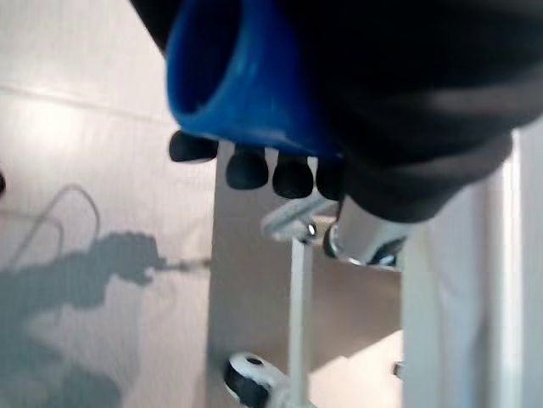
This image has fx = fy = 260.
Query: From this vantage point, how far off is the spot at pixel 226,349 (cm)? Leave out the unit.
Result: 57.5
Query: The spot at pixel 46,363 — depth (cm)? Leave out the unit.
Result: 38.2
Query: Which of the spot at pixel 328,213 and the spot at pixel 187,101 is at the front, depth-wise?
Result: spot at pixel 187,101
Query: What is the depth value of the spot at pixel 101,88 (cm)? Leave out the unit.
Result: 40.6
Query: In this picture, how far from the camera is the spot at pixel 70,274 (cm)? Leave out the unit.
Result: 39.9
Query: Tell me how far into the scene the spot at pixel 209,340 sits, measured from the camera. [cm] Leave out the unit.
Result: 54.7
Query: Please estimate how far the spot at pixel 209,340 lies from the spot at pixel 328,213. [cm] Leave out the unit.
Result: 41.5
